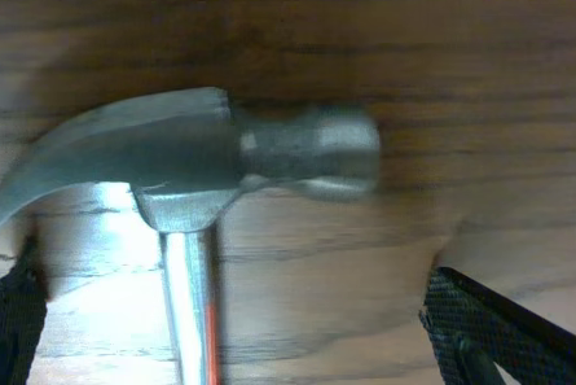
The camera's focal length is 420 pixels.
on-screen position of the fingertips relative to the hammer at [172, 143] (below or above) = below
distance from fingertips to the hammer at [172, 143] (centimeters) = 4.7
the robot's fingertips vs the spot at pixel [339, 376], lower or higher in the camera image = higher
